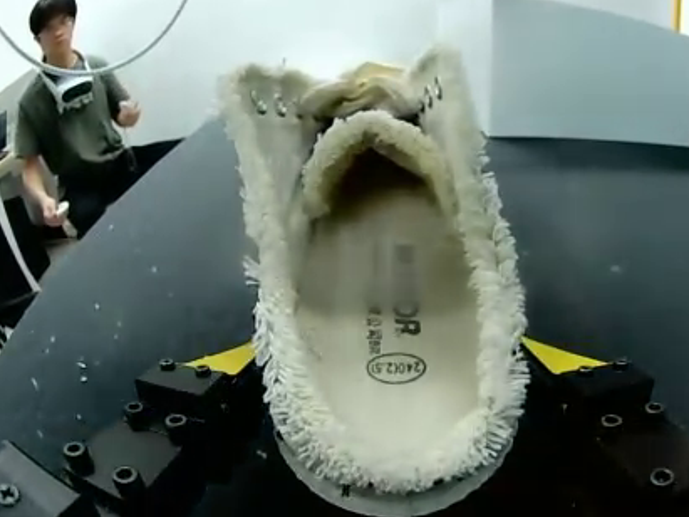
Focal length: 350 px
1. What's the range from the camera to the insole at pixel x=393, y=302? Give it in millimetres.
120 mm
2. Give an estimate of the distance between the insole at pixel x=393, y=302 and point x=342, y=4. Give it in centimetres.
144.3 cm
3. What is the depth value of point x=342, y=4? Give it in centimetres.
114.8 cm
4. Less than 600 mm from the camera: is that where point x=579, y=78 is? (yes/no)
yes
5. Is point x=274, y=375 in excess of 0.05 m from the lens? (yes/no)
yes
